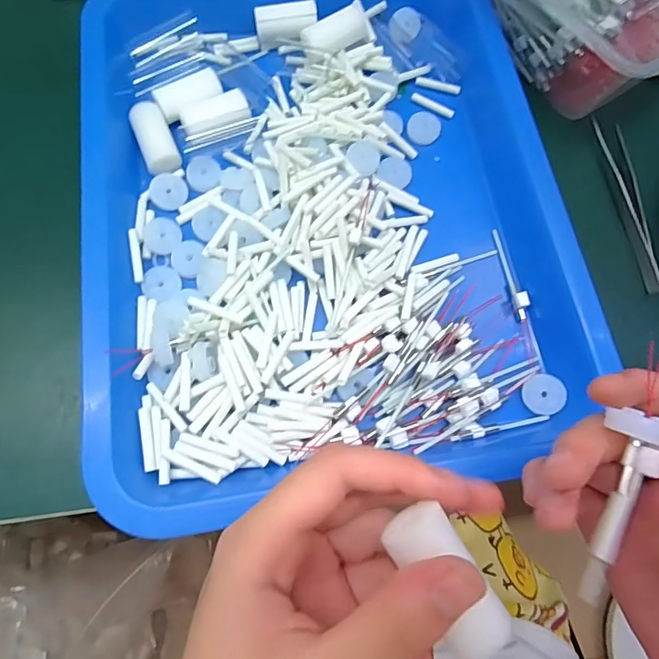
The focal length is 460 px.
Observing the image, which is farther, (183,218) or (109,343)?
(183,218)

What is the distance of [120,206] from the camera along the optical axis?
9.80 inches

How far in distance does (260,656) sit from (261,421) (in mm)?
111

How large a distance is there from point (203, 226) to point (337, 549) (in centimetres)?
18.4

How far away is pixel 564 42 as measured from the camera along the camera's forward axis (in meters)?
0.283

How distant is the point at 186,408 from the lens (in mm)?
224

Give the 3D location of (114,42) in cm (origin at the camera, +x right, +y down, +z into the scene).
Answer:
(-13.3, -17.8, 27.2)

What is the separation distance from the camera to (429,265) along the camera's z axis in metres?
0.272

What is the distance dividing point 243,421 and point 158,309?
0.249 feet

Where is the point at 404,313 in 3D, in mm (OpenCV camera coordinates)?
(41, -9, 253)

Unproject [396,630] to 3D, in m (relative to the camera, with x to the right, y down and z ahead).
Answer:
(0.017, 0.079, 0.125)

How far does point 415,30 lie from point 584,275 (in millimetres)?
207

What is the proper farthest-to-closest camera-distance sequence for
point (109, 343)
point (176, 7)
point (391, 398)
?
point (176, 7) > point (391, 398) > point (109, 343)

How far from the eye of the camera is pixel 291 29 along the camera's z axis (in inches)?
11.61

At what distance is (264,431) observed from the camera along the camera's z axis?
230 mm

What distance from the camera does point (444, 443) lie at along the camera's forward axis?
23.6cm

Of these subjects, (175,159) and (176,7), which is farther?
(176,7)

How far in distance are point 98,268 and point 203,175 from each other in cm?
8.8

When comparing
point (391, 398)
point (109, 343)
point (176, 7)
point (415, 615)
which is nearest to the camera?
point (415, 615)

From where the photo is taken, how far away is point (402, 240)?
0.899 ft

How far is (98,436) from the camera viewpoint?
204 mm

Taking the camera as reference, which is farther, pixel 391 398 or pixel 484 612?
pixel 484 612

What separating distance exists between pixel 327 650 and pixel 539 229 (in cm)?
23.1
